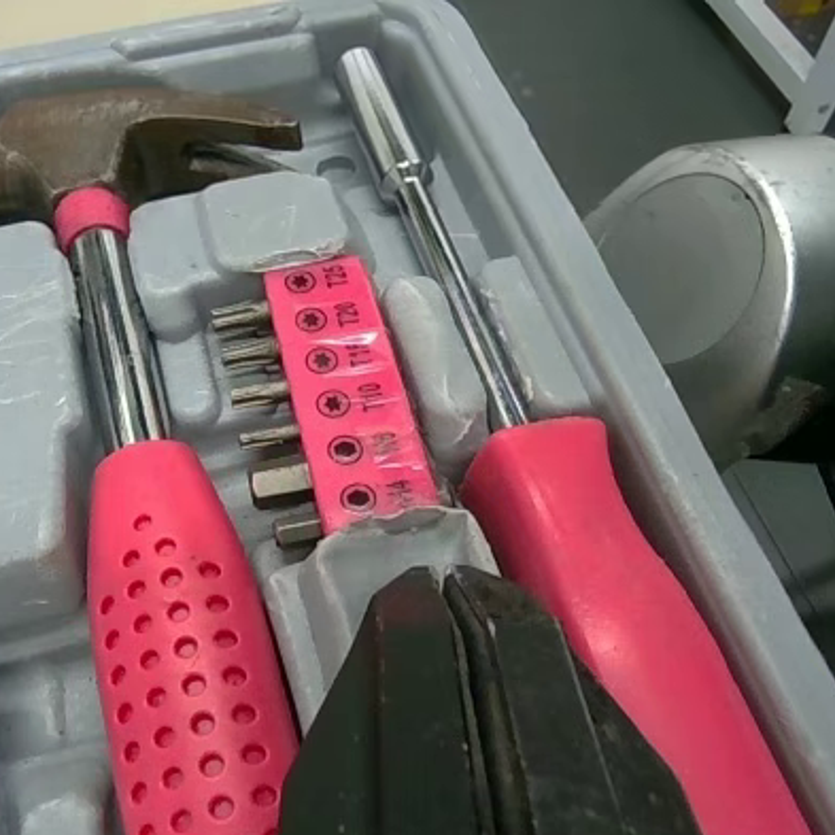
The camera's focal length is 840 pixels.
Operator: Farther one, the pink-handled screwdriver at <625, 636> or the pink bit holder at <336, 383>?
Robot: the pink bit holder
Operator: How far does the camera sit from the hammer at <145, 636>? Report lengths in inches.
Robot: approx. 3.8 inches
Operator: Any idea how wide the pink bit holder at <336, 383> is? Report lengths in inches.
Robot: approx. 0.6 inches
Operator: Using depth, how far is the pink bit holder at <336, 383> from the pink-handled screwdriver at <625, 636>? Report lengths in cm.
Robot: approx. 5.0 centimeters
